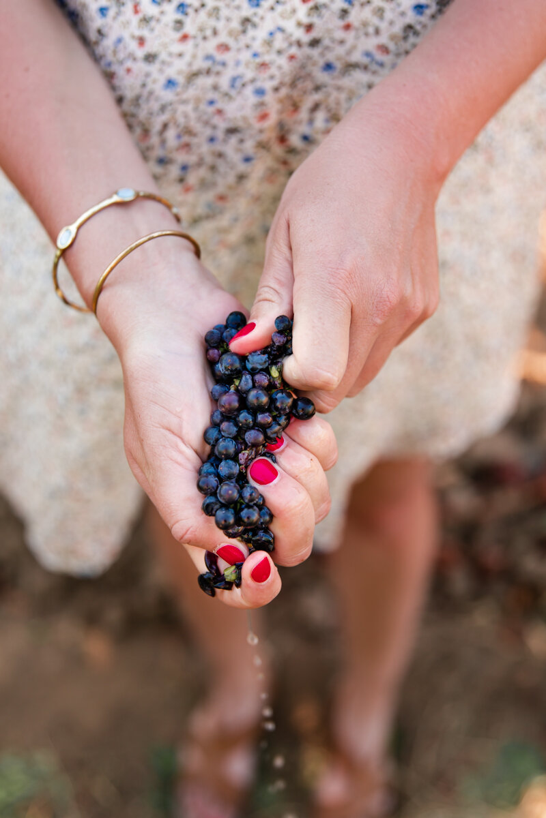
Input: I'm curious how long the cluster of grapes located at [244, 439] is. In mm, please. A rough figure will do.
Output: around 124 millimetres
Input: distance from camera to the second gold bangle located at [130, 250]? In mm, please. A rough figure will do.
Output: around 527 millimetres
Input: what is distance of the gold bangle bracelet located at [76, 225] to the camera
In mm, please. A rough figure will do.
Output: around 530 millimetres
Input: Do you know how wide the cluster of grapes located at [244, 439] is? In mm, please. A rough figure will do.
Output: around 50 millimetres
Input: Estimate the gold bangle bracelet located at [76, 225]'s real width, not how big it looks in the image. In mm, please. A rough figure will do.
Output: around 61 millimetres
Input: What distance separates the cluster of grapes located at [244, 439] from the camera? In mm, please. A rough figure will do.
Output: around 492 millimetres
